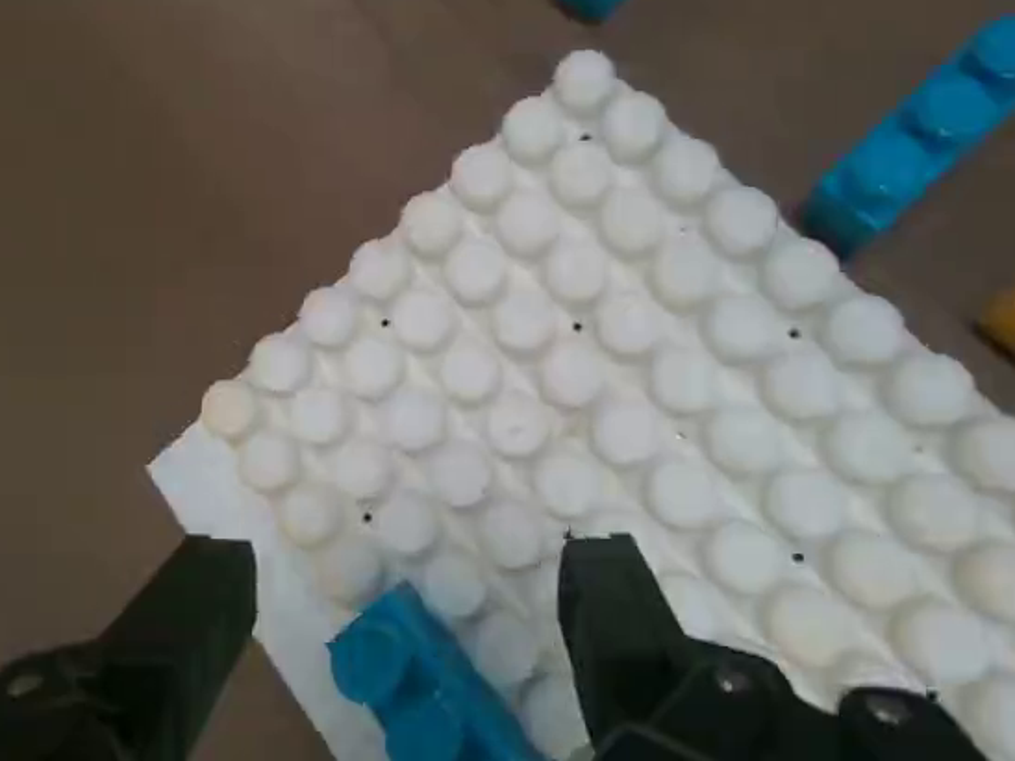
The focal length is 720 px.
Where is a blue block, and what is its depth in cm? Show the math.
Pixel: (960, 104)
Opposite edges: (904, 102), (957, 158)
Size in pixels = √((957 - 904)² + (158 - 102)²) = 77 px
Actual size ≈ 3.0 cm
Distance = focal length × actual size / size in pixels = 720 × 3.0 / 77 = 28.1 cm
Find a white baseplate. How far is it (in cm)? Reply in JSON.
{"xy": [589, 343], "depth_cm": 30.3}
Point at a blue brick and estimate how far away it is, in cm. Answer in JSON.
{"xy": [397, 660], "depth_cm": 24.9}
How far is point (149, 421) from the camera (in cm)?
36.7
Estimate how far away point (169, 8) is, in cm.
42.8
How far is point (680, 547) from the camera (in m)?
0.284
